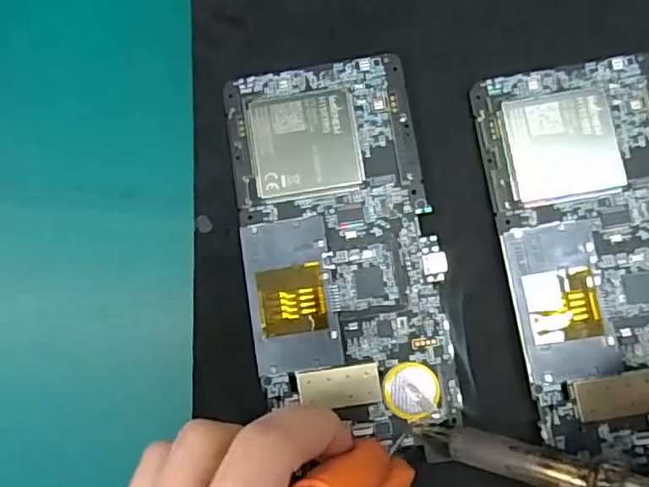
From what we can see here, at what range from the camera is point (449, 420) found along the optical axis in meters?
0.22

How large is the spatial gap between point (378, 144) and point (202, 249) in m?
0.08

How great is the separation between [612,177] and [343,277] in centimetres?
10.9

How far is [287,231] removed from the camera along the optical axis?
224 millimetres

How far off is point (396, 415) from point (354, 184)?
88 millimetres

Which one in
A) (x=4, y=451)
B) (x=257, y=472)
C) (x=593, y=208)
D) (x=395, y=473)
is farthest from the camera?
(x=4, y=451)

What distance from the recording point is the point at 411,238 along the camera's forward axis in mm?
226

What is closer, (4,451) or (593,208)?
(593,208)

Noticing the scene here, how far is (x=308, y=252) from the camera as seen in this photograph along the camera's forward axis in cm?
22.2

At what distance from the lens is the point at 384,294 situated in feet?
0.73

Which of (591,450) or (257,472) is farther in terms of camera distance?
(591,450)

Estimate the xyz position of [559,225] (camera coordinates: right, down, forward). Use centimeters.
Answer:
(8.7, -0.7, 22.0)

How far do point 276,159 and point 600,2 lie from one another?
0.473ft

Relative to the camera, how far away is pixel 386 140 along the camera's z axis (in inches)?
9.12

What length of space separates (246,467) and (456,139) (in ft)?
0.49

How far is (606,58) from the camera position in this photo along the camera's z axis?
0.23 m

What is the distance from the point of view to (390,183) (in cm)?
22.9

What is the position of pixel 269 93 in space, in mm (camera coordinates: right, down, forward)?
(-22, -60, 235)

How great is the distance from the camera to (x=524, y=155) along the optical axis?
0.23 meters

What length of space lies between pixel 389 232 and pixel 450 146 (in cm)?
4.3

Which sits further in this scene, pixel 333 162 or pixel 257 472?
pixel 333 162

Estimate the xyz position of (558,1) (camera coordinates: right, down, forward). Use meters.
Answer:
(0.093, -0.097, 0.238)

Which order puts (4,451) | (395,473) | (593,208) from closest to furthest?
(395,473)
(593,208)
(4,451)
